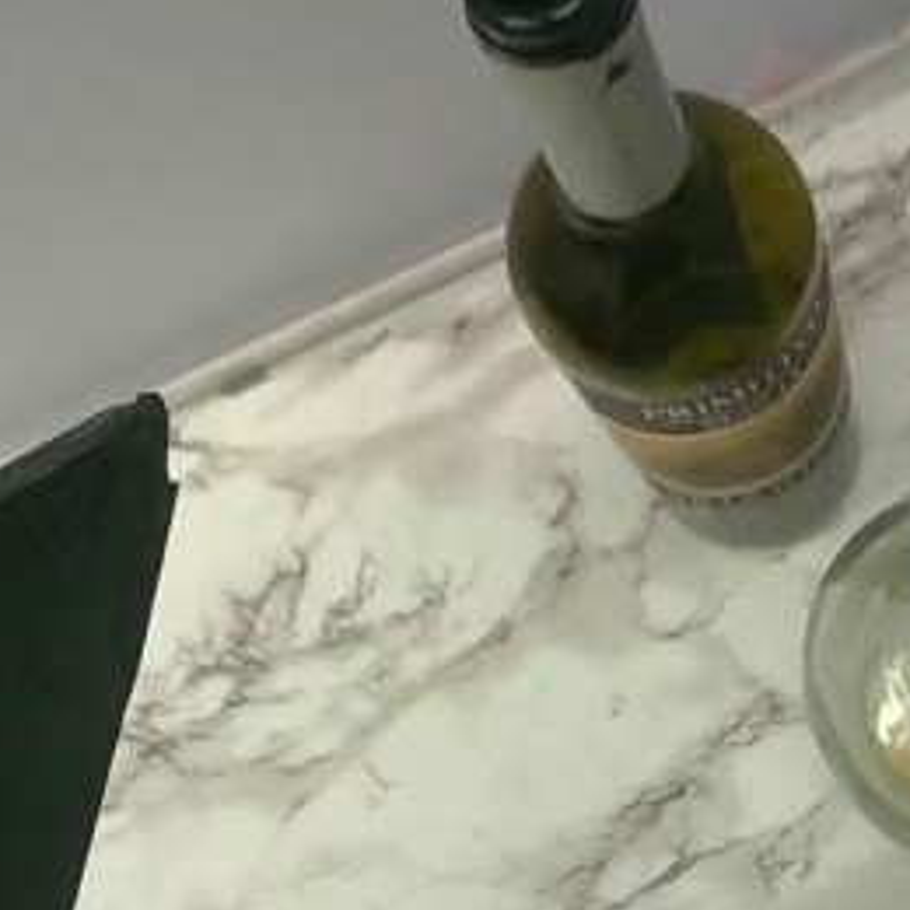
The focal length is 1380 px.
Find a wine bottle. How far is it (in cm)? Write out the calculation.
Position in the image: (663, 243)
Edges: (510, 243), (804, 178)
Size in the image = √((804 - 510)² + (243 - 178)²) = 301 px
True size ≈ 6.9 cm
Depth = focal length · true size / size in the image = 1380 · 6.9 / 301 = 31.6 cm
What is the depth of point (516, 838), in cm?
45.0
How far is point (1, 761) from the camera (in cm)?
10.9
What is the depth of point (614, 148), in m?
0.257
